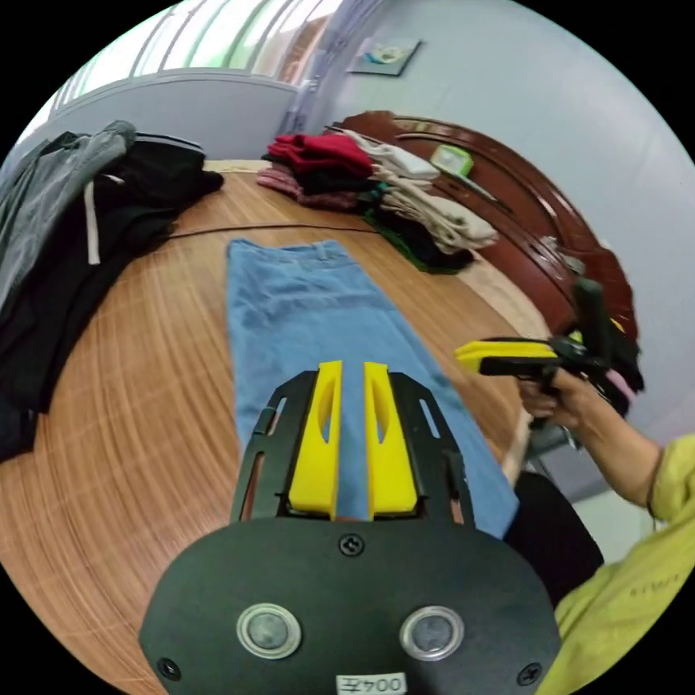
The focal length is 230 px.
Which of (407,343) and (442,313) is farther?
(442,313)

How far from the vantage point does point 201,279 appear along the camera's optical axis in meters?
0.38

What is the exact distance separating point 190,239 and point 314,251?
12.11 inches

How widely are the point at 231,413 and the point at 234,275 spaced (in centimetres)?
22.3

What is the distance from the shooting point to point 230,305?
0.31m

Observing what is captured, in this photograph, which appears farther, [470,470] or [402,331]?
[402,331]

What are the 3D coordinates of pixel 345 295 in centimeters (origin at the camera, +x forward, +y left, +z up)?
(43.5, 0.4, 10.2)

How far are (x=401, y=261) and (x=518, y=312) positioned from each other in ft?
1.97

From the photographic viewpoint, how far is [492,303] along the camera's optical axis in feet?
2.91

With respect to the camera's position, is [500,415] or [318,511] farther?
[500,415]

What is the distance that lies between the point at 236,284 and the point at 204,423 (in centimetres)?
21.6

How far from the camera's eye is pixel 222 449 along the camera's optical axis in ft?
0.73

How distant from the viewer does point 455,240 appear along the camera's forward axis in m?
0.68

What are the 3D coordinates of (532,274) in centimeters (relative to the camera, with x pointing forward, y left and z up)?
(85.1, -89.2, 37.8)

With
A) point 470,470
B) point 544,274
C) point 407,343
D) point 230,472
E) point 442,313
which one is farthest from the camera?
point 544,274

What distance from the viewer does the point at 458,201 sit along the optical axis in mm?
1022

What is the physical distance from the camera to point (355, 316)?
422 mm

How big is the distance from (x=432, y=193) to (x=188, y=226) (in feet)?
4.05

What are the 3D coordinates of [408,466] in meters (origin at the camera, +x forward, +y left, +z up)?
(0.069, -0.021, -0.040)

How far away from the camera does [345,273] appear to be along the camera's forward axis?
48.9 cm

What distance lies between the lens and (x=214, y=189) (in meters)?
0.65

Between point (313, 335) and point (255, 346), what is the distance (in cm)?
9.6

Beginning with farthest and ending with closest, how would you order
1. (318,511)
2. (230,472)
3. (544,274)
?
(544,274)
(230,472)
(318,511)
